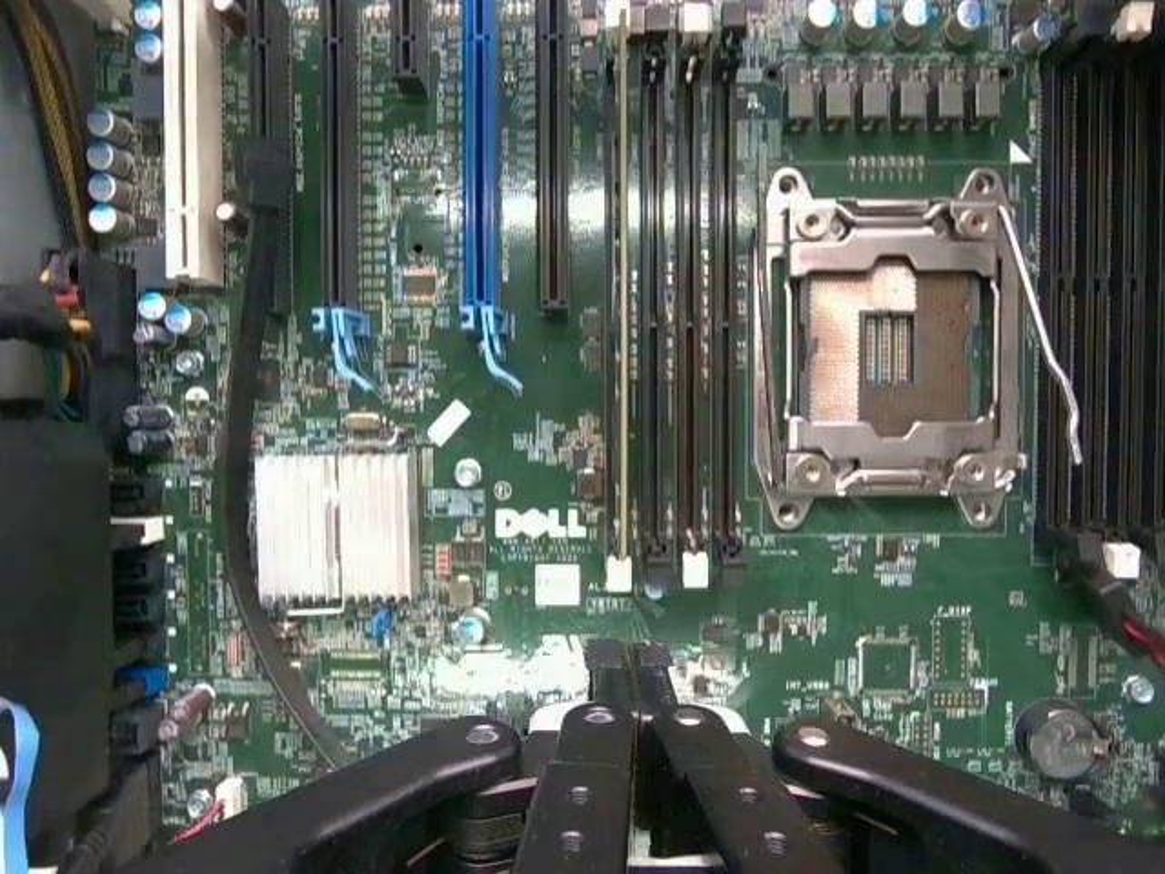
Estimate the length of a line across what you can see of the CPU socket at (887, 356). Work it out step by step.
Physical span ≈ 8.3 cm
Edges: (886, 202), (888, 497)
Span in the image = √((888 − 886)² + (497 − 202)²) = 295 px
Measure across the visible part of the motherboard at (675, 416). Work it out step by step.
Physical span ≈ 28.0 cm
Edges: (128, 416), (1114, 416)
Span in the image = 1114 − 128 = 986 px
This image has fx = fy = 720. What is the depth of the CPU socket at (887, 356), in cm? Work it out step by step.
Depth = focal length × physical span / span in the image = 720 × 8.3 / 295 = 20.3 cm
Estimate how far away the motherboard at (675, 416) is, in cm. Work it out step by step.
Depth = focal length × physical span / span in the image = 720 × 28.0 / 986 = 20.4 cm
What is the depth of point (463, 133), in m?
0.20
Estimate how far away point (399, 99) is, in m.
0.21
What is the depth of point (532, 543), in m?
0.21
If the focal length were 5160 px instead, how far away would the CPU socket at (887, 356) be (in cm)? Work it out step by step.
Depth = focal length × physical span / span in the image = 5160 × 8.3 / 295 = 145.2 cm
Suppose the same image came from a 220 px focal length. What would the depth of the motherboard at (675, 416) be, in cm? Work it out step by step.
Depth = focal length × physical span / span in the image = 220 × 28.0 / 986 = 6.2 cm
